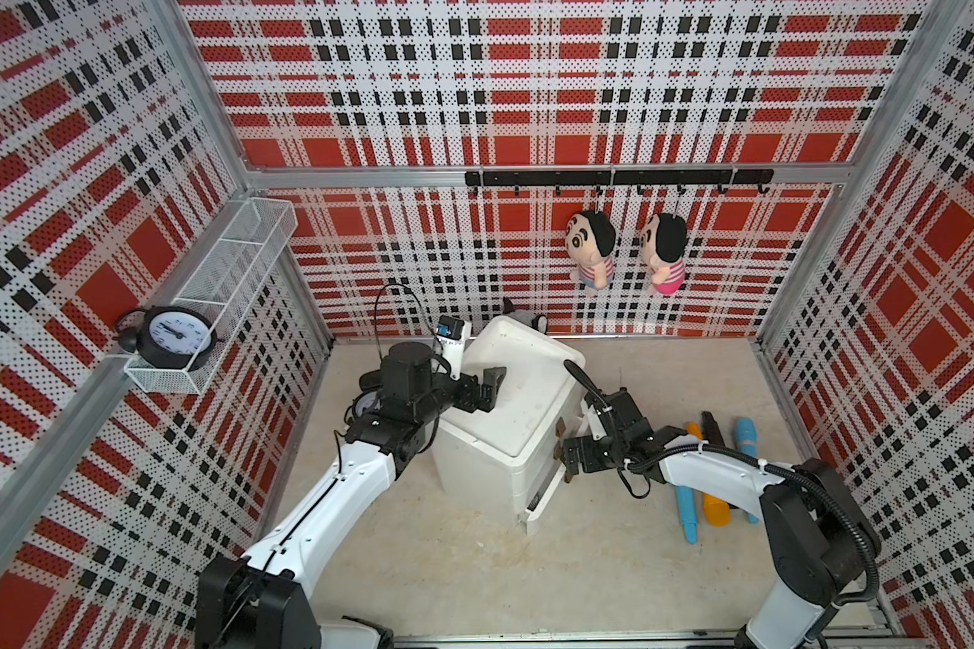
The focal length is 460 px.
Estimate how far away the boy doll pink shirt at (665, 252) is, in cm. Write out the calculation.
Opposite edges: (665, 212), (665, 293)
Real span ~ 16.9 cm
Span in the image = 293 - 212 = 81 px
Distance from the camera = focal length * real span / span in the image = 460 * 16.9 / 81 = 96.0 cm
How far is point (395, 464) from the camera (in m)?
0.570
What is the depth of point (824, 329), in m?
1.038
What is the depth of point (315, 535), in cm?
45.8
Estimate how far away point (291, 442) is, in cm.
110.2
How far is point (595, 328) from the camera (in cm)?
127.7
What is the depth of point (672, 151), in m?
0.900
